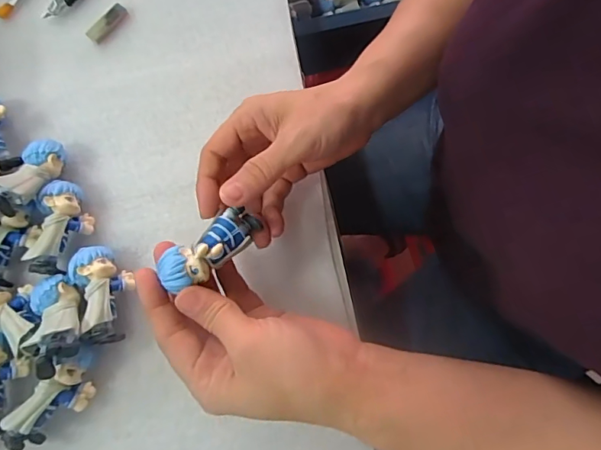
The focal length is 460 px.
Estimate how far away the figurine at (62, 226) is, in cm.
31.3
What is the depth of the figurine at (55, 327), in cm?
27.8
